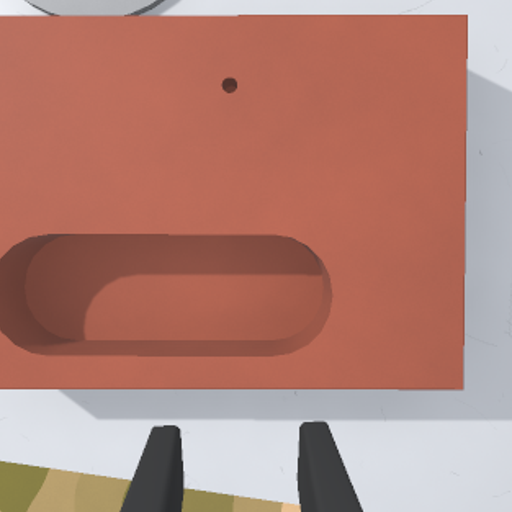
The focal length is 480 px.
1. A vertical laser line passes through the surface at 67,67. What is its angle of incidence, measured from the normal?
0 deg
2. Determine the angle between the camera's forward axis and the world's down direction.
3 deg
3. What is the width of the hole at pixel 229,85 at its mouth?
0.6 cm
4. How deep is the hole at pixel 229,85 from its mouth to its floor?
1.0 cm
